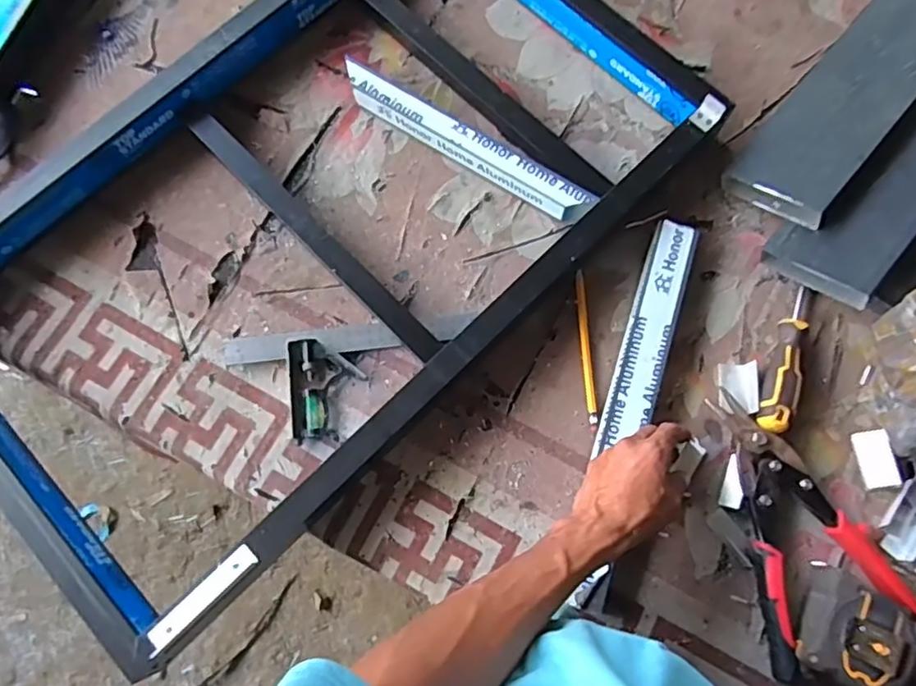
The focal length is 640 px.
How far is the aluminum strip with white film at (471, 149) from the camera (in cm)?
64.5
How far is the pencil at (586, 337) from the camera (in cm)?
60.2
